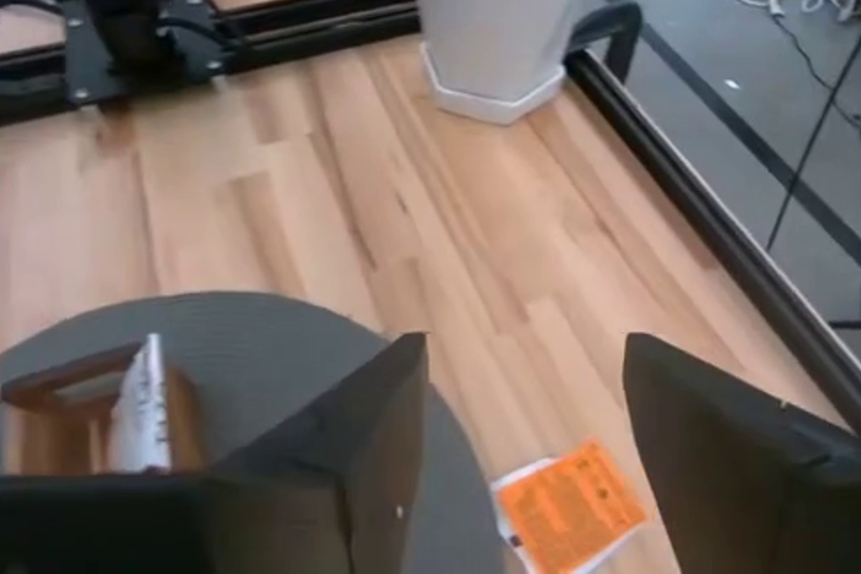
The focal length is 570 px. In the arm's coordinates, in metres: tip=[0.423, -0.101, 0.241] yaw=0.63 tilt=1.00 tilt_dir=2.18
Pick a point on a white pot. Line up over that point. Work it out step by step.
White pot: pixel (495, 16)
Going straight down, the gripper lands at: (482, 567)
Error right in the image ≈ 0.006 m
Error up in the image ≈ 0.341 m
Image right, in the arm's axes = (cos(yaw), sin(yaw)) = (cos(0.63), sin(0.63)) = (0.808, 0.589)
Image up, in the arm's axes = (-sin(yaw), cos(yaw)) = (-0.589, 0.808)
Move = error right * image right + error up * image up = 0.006 * (0.808, 0.589) + 0.341 * (-0.589, 0.808) = (-0.196, 0.279) m
Goal = tip + move = (0.423, -0.101) + (-0.196, 0.279) = (0.227, 0.178) m
Distance to move = sqrt((-0.196)^2 + 0.279^2) = 0.341 m
Lined up before moving (within 0.02 m)? 0.341 >= 0.02, so no
